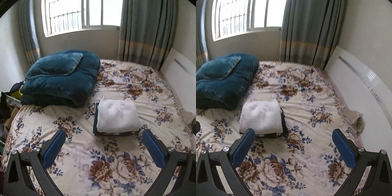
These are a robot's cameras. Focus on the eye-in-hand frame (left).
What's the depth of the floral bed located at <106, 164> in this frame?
Somewhere near 54.2 centimetres.

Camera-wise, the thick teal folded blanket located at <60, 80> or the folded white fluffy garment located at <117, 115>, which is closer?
The closer one is the folded white fluffy garment.

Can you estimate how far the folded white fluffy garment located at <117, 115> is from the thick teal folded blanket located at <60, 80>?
I get 61.8 centimetres.

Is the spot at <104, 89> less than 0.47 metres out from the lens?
nope

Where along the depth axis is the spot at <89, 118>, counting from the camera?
Approximately 81.7 centimetres.

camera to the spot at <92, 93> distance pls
102.7 centimetres or so.

